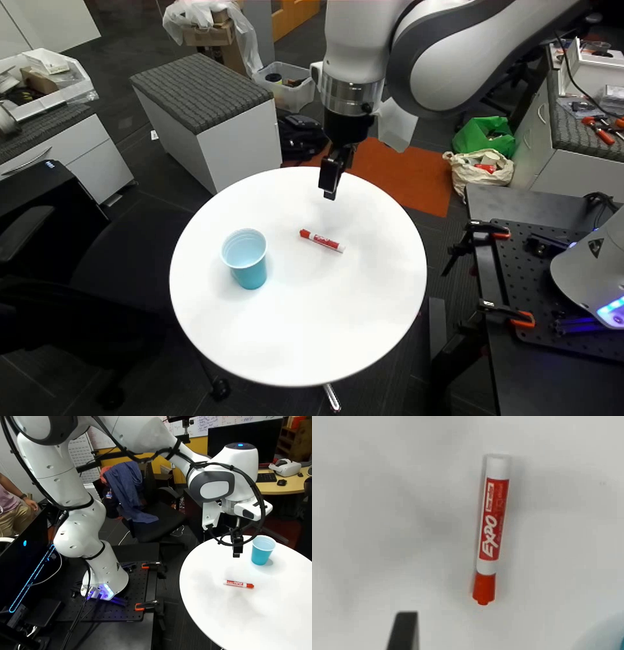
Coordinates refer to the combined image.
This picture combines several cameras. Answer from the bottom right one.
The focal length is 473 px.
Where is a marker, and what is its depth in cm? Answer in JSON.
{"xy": [494, 529], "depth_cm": 35.5}
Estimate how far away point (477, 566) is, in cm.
37.5
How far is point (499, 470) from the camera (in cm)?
33.9
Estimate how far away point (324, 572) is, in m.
0.383
